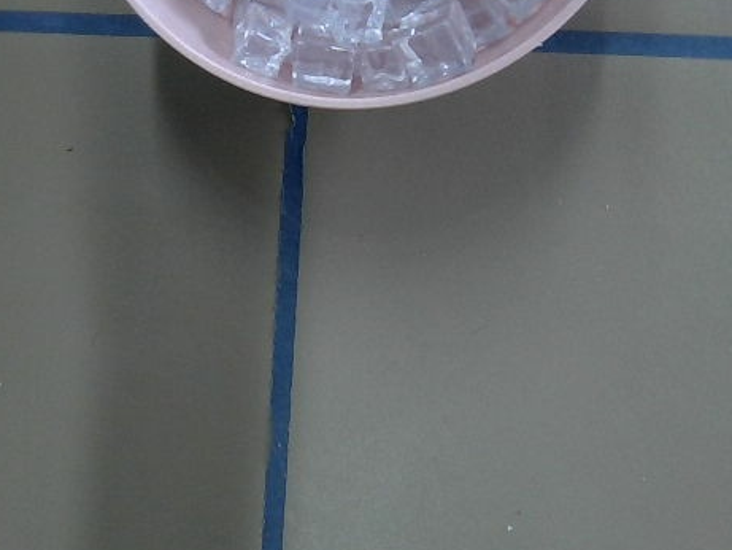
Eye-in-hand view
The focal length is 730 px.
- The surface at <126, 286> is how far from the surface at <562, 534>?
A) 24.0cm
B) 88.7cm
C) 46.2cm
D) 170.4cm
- A) 24.0cm
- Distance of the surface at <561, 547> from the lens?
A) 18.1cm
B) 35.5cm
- B) 35.5cm
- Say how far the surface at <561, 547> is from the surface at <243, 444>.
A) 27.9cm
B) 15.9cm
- B) 15.9cm
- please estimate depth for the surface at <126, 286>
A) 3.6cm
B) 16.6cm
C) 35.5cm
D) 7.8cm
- C) 35.5cm
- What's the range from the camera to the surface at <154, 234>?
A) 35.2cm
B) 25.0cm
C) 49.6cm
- A) 35.2cm
